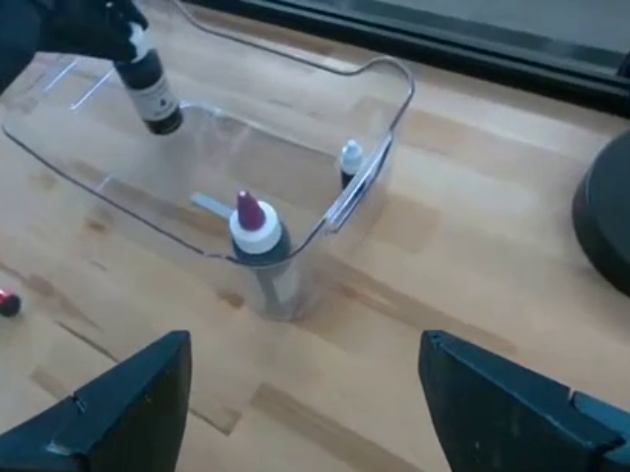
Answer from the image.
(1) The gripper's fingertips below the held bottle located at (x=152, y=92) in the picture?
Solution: Yes
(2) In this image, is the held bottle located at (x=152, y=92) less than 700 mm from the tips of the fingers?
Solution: Yes
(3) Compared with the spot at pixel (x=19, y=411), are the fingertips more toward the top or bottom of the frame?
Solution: Top
